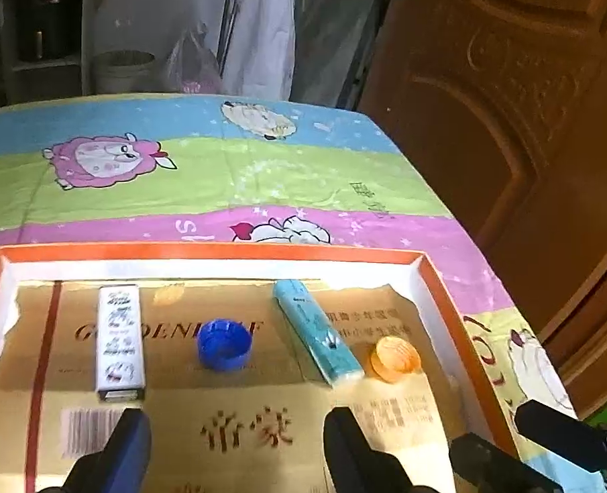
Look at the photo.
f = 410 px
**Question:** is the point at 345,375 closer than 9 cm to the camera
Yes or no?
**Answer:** No.

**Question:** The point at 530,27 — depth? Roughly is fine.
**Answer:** 57 cm.

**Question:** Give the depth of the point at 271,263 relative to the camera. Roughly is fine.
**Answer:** 27 cm.

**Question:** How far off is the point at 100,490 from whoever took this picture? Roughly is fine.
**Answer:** 7 cm.

